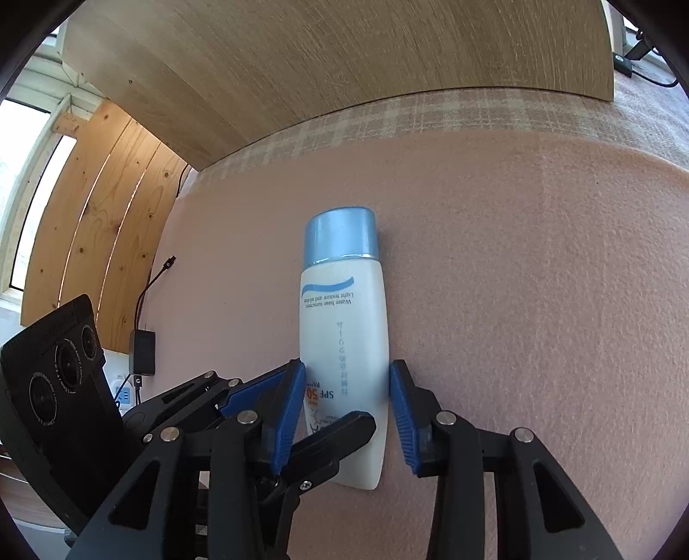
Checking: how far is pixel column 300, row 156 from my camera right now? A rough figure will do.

8 in

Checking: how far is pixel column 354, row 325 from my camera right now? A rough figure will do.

5 in

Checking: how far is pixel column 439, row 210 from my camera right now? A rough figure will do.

5 in

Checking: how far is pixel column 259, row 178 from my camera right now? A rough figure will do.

10 in

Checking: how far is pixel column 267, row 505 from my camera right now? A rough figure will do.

3 in

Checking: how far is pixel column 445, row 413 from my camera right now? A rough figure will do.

3 in

